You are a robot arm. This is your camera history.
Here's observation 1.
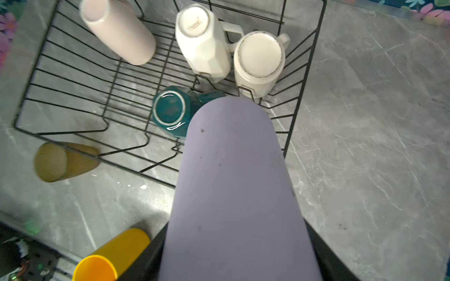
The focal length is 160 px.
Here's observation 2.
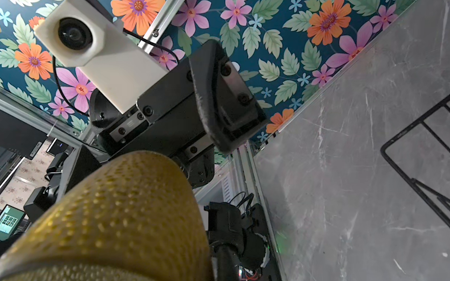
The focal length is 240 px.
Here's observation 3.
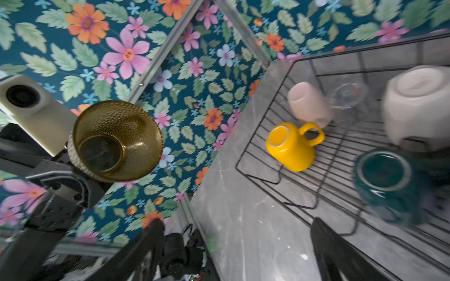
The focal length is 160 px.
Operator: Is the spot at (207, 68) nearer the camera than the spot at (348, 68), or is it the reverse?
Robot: The spot at (348, 68)
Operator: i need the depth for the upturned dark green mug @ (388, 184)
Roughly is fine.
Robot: Approximately 18 cm
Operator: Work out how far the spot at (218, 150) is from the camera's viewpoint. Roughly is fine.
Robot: Approximately 80 cm
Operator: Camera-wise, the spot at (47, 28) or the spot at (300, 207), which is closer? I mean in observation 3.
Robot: The spot at (300, 207)
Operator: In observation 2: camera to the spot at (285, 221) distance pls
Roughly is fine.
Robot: Approximately 52 cm
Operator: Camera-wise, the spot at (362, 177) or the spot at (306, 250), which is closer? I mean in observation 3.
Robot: The spot at (362, 177)
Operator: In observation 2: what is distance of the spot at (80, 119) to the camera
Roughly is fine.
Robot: Approximately 67 cm
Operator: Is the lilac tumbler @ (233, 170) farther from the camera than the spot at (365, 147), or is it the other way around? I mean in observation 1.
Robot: The spot at (365, 147)
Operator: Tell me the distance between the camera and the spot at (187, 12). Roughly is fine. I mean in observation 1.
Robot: Approximately 23 cm
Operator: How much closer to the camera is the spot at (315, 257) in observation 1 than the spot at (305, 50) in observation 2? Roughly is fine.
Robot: 53 cm
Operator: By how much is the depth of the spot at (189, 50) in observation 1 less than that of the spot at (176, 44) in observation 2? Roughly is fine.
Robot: 34 cm
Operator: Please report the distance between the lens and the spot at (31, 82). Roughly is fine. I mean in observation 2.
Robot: Approximately 60 cm
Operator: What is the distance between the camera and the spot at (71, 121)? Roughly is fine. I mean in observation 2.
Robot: Approximately 68 cm
